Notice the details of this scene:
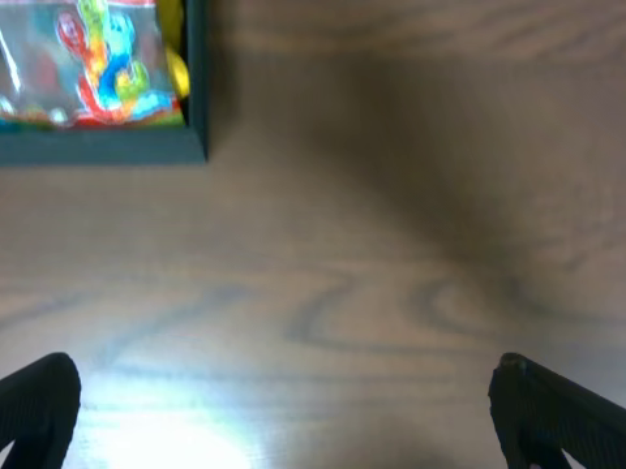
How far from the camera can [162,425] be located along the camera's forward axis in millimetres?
291

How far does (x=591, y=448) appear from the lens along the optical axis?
0.227 ft

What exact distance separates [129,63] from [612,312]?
1.327 feet

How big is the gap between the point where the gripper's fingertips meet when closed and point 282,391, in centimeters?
22.8

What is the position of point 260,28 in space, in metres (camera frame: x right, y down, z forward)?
(-0.042, -0.163, 0.329)

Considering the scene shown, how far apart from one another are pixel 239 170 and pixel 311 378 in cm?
16.4

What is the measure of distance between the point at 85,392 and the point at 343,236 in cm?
21.6

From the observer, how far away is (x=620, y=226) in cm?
36.8

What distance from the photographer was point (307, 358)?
31.3cm

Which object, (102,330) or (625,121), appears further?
(625,121)

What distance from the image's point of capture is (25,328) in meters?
0.280

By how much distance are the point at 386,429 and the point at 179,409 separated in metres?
0.153

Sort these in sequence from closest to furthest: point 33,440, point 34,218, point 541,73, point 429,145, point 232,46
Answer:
point 33,440 → point 34,218 → point 232,46 → point 429,145 → point 541,73

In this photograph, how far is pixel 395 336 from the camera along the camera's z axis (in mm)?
326

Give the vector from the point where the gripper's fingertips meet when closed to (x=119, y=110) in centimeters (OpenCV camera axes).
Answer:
(-10.4, -10.6, 14.0)

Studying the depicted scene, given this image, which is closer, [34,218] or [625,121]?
[34,218]

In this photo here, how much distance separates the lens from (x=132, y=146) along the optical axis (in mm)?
250

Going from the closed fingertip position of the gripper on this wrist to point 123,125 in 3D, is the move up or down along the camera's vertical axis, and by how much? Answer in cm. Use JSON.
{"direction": "up", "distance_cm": 9.8}

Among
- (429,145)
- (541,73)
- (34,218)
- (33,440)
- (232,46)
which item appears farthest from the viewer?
(541,73)

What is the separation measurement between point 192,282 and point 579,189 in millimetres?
323

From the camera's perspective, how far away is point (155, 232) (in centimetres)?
30.2

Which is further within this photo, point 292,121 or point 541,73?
point 541,73

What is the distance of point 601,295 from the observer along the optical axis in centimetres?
35.9

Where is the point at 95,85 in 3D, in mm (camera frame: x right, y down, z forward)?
(-123, -85, 230)

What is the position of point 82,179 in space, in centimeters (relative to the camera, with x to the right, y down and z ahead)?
(-16.7, -4.0, 29.6)

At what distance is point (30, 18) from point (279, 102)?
0.168 m

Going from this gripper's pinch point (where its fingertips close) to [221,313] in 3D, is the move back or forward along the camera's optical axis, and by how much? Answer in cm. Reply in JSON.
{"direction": "forward", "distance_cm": 21.0}
